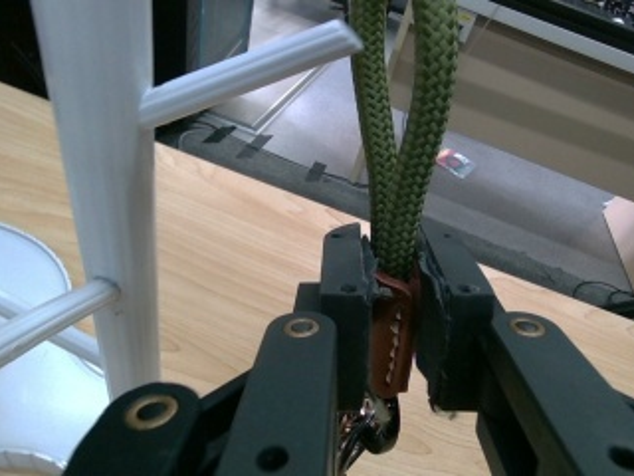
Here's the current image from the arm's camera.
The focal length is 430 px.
From where the picture was taken, the post at pixel [102, 179] is about four inches away.
The camera is separated from the surface at [535, 76] by forty-two inches.
Out of the surface at [597, 155] and the surface at [539, 367], closest to the camera is the surface at [539, 367].
